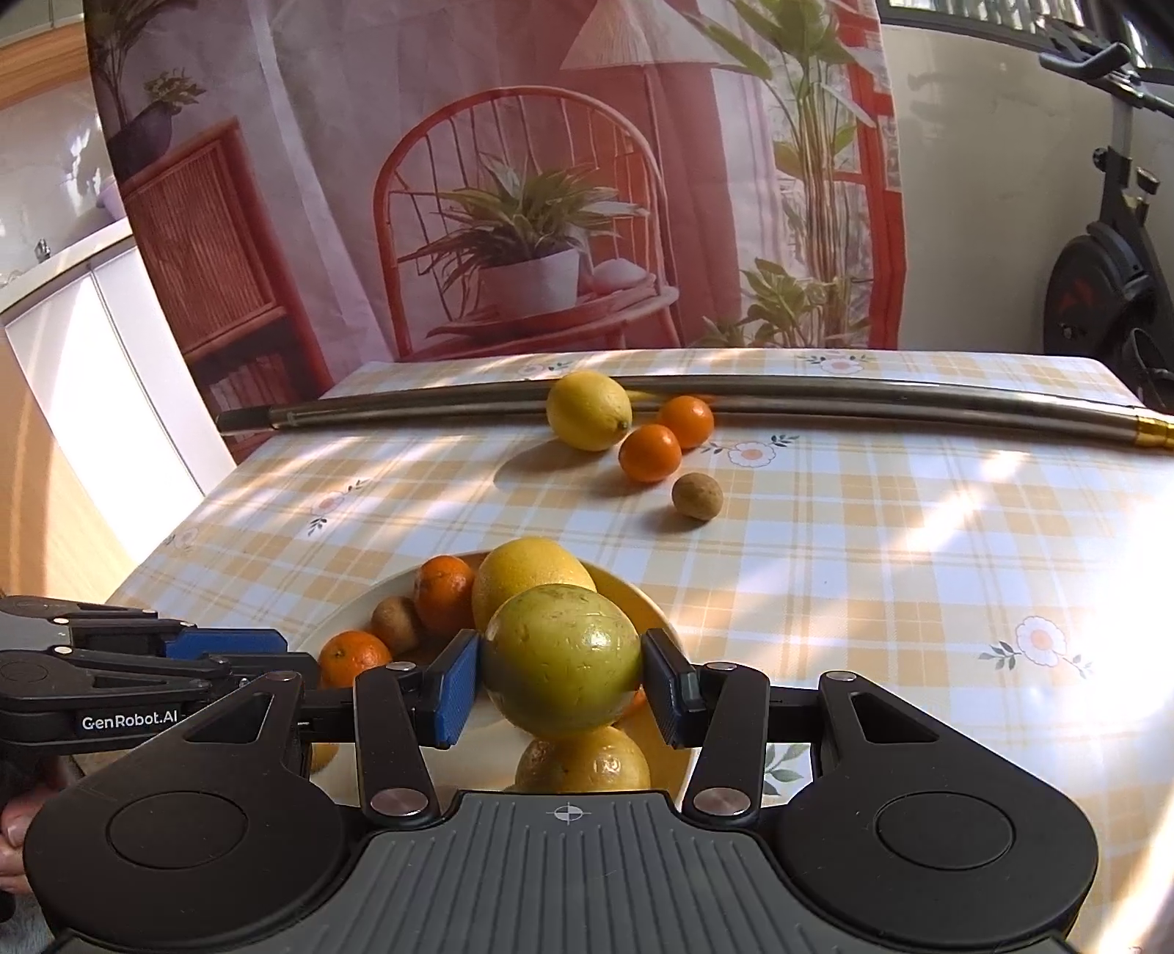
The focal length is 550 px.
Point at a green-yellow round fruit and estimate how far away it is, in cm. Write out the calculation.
Pixel: (560, 650)
Edge pixels: (483, 680), (638, 638)
Size in the image = sqrt((638 - 483)^2 + (680 - 638)^2) = 161 px
True size: about 4.0 cm
Depth = focal length * true size / size in the image = 550 * 4.0 / 161 = 13.7 cm
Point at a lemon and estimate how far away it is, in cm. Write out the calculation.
Pixel: (588, 409)
Edge pixels: (566, 376), (612, 445)
Size in the image = sqrt((612 - 566)^2 + (445 - 376)^2) = 83 px
True size: about 5.7 cm
Depth = focal length * true size / size in the image = 550 * 5.7 / 83 = 37.8 cm
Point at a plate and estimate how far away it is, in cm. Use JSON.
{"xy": [483, 763], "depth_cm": 21.0}
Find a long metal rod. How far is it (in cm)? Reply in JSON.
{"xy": [858, 398], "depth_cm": 34.0}
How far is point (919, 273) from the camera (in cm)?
106.9
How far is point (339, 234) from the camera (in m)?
0.626
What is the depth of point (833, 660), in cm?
21.5
